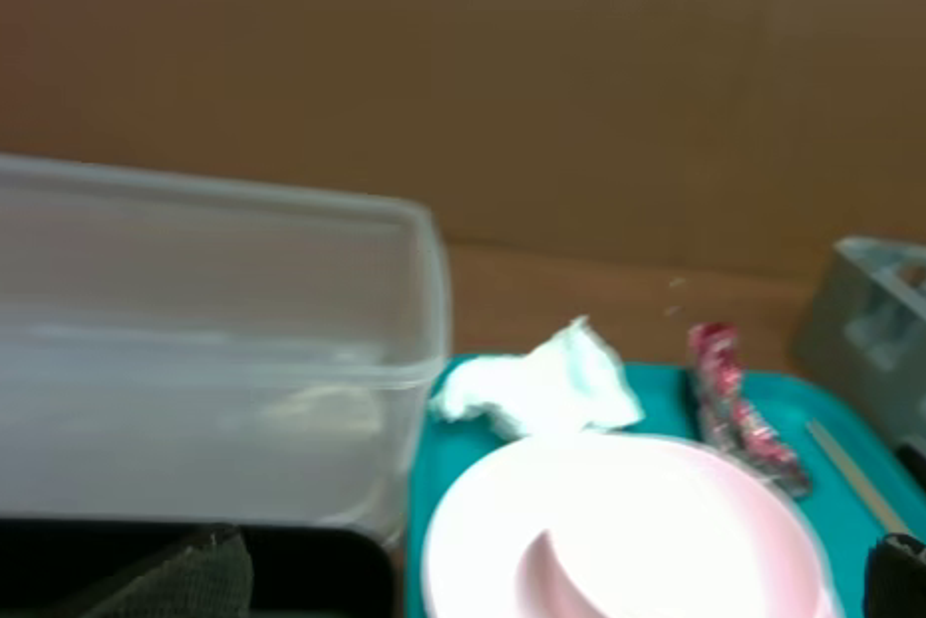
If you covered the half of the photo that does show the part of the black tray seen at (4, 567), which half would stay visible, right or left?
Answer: Right
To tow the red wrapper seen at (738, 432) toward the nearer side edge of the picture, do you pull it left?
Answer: No
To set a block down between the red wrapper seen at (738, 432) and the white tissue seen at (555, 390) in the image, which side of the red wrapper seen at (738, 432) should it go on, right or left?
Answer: Left
